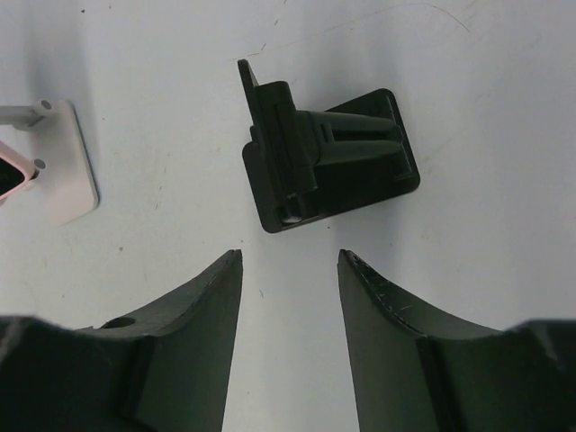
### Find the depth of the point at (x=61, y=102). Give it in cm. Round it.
Estimated at 33 centimeters.

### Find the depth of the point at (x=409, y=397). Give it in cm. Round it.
Estimated at 6 centimeters.

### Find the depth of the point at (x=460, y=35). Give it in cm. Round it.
Estimated at 21 centimeters.

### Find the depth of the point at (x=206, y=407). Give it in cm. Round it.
Estimated at 9 centimeters.

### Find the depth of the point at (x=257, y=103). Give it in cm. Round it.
Estimated at 14 centimeters.

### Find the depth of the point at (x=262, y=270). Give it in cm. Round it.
Estimated at 27 centimeters.

